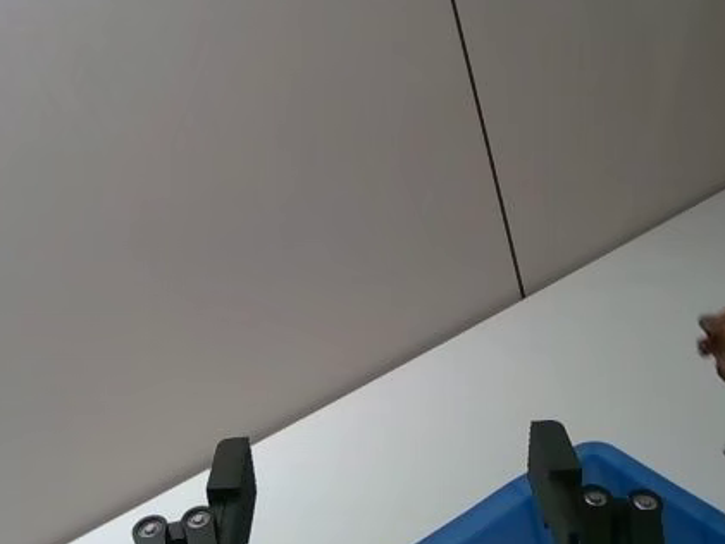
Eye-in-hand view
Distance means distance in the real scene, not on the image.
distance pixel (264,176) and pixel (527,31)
Around 27.8 cm, point to point.
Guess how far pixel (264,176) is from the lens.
It's 51.6 cm away.
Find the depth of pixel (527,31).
Maybe 59.7 cm.
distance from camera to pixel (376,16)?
Estimated at 53.0 cm.
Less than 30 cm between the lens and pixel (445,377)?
No.
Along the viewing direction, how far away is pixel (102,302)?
Somewhere near 47.7 cm.
